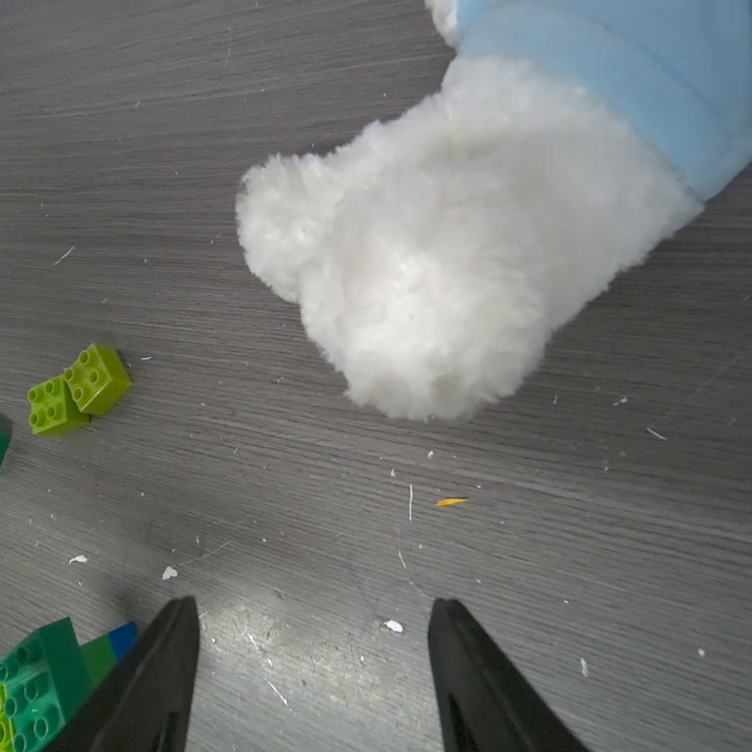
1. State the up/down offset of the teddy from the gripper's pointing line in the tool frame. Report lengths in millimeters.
Up 73 millimeters.
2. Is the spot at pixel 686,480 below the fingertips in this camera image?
No.
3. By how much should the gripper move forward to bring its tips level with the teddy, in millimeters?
26 millimeters.
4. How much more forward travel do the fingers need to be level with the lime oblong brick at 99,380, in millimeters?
180 millimeters.
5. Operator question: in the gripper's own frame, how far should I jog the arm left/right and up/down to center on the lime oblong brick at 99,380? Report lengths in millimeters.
Left 146 millimeters and down 34 millimeters.
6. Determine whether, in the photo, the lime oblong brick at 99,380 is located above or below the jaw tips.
Above.
